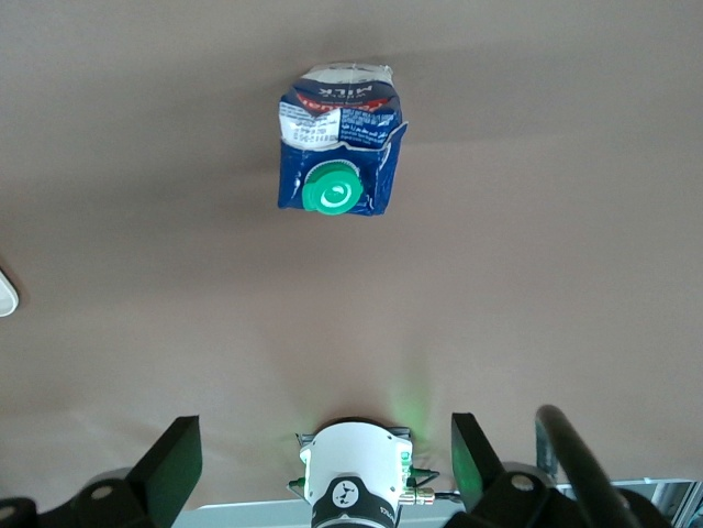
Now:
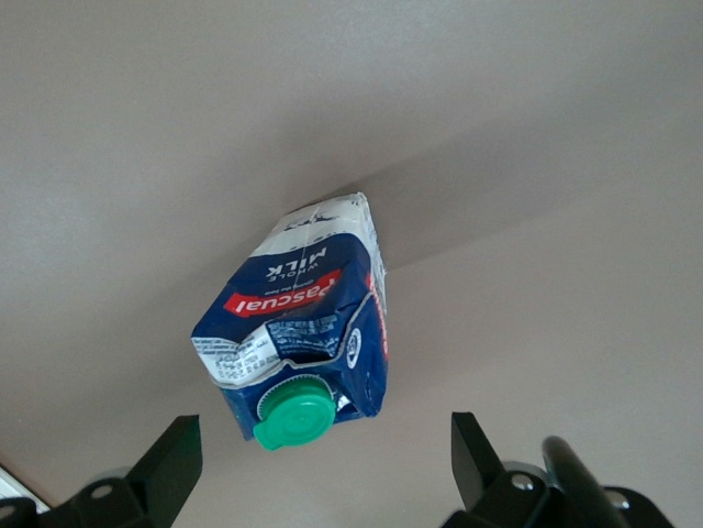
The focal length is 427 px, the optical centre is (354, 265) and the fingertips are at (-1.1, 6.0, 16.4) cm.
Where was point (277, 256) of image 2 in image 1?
[325, 84]
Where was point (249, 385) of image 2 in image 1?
[314, 150]
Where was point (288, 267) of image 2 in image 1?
[337, 92]
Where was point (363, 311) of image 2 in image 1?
[398, 132]
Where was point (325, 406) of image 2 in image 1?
[357, 186]
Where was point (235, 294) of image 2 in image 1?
[298, 94]
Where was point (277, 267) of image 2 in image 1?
[327, 90]
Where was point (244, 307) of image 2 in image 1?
[307, 104]
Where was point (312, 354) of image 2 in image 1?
[363, 143]
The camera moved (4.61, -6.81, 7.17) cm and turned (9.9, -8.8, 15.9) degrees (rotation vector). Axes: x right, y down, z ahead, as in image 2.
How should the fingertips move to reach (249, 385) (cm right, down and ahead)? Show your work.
In image 1: (314, 150)
Lens distortion: small
With the camera's turn undone = (314, 150) rotated by (-9.9, 8.8, -15.9) degrees = (360, 232)
Parallax in y = 232 - 385 = -153 px
Pixels from centre = 232 - 265 = -33 px
Depth = (focal length * move down - pixels from centre * move ahead) / parallax = (427 * (-6.81) - (-33) * 7.17) / (-153) = (-2907.87 - (-236.61)) / (-153) = -2671.26 / (-153) = 17.5 cm
Right of the camera = (x - centre x) * depth / focal length = (249 - 354) * 17.5 / 427 = -4.3 cm
Down from the camera = (y - centre y) * depth / focal length = (385 - 265) * 17.5 / 427 = 4.9 cm
From the fingertips = (right, down, depth) - fingertips = (-4.3, 4.9, 17.5) - (-1.1, 6.0, 16.4) = (-3.2, -1.1, 1.1) cm
Between the fingers? maybe
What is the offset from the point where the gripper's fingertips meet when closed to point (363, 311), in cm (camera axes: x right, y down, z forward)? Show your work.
In image 1: (398, 132)
Lens distortion: small
With the camera's turn undone = (398, 132) rotated by (-9.9, 8.8, -15.9) degrees = (434, 191)
Parallax in y = 191 - 311 = -120 px
Pixels from centre = 191 - 265 = -74 px
Depth = (focal length * move down - pixels from centre * move ahead) / parallax = (427 * (-6.81) - (-74) * 7.17) / (-120) = (-2907.87 - (-530.58)) / (-120) = -2377.29 / (-120) = 19.8 cm
Right of the camera = (x - centre x) * depth / focal length = (363 - 354) * 19.8 / 427 = 0.4 cm
Down from the camera = (y - centre y) * depth / focal length = (311 - 265) * 19.8 / 427 = 2.1 cm
From the fingertips = (right, down, depth) - fingertips = (0.4, 2.1, 19.8) - (-1.1, 6.0, 16.4) = (1.5, -3.9, 3.4) cm
Between the fingers? no
